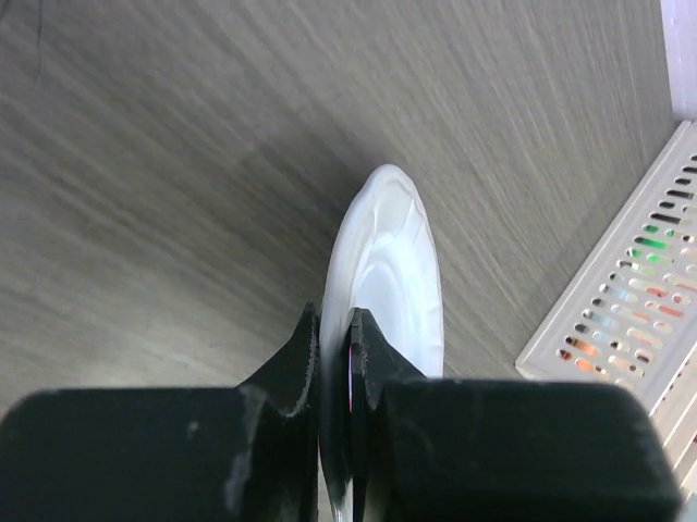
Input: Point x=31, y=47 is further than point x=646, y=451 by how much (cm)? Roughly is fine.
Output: 9 cm
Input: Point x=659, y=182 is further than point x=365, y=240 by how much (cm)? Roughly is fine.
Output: 19 cm
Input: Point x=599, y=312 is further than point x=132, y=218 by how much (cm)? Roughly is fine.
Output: 17 cm
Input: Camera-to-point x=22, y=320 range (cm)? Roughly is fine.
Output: 14 cm
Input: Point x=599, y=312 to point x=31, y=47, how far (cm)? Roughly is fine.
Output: 35 cm
